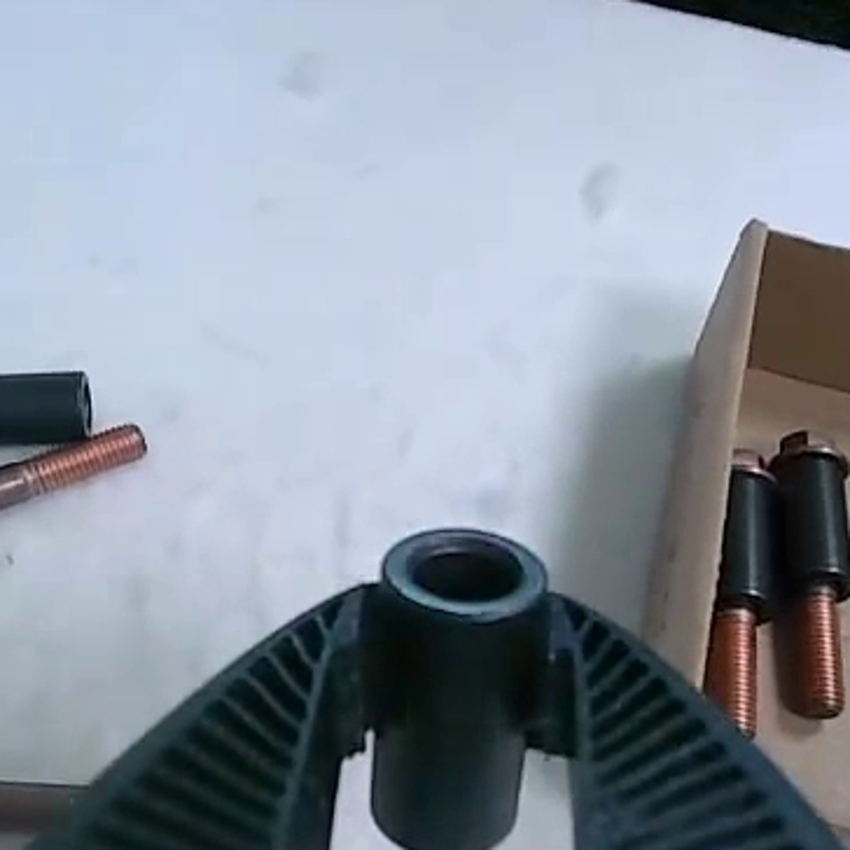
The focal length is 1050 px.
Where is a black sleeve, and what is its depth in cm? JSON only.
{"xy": [461, 685], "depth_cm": 12.3}
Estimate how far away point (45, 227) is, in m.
0.319
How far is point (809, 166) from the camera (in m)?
0.377
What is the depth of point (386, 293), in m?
0.317
